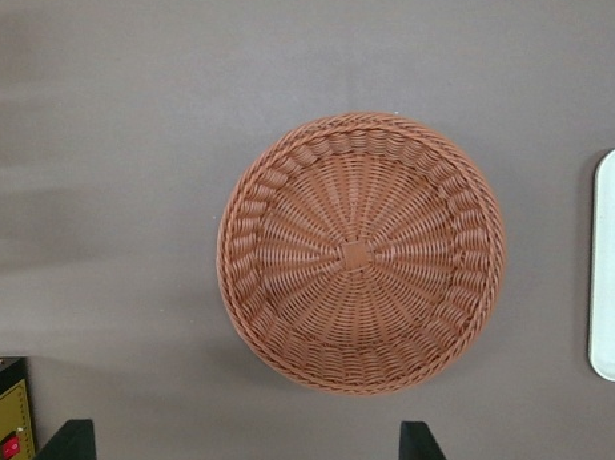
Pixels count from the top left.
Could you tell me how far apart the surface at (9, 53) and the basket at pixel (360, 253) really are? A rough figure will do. The distance is about 44 centimeters.
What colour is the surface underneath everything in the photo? Grey
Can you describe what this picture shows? A round, brown woven basket sits empty on a plain grey surface, with a white object partly visible at the right edge and a black and yellow object with a red part at the lower left.
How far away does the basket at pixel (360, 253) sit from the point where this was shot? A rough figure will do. It's roughly 57 centimeters from the lens.
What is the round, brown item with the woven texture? It is a wicker-style basket.
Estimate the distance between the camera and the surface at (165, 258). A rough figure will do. Depth: 58 centimeters.
